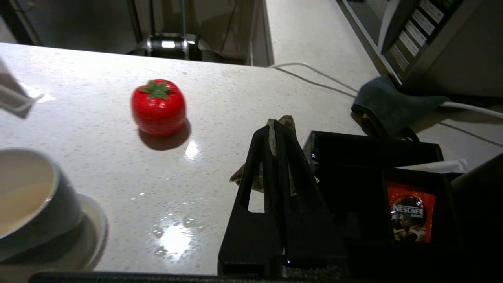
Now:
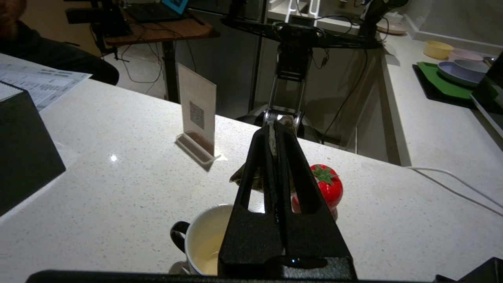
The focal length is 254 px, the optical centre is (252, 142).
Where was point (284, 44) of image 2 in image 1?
out of view
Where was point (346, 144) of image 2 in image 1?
[246, 61]
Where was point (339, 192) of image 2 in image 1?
[179, 104]
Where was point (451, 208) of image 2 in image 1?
[307, 98]
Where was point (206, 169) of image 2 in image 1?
[22, 117]
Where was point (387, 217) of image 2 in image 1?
[244, 121]
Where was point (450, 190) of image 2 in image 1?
[308, 81]
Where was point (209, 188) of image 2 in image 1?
[27, 137]
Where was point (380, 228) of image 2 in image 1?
[235, 133]
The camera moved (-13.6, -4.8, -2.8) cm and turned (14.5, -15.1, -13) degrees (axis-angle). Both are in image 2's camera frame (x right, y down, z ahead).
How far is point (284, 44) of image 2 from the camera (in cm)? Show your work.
Same point in image 1: out of view, so can't triangulate
Depth ~ 116.8 cm
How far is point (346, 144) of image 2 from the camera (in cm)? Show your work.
Same point in image 1: (246, 61)
Lens distortion: small
With the camera's turn undone = (246, 61) rotated by (-14.5, 15.1, 13) degrees = (324, 134)
Parallax in x = 324 - 346 = -22 px
Pixels from centre = 324 - 252 = 72 px
Depth = (focal length * move right - pixels from centre * move ahead) / parallax = (254 * (-13.6) - 72 * (-2.8)) / (-22) = (-3454.4 - (-201.6)) / (-22) = -3252.8 / (-22) = 147.9 cm
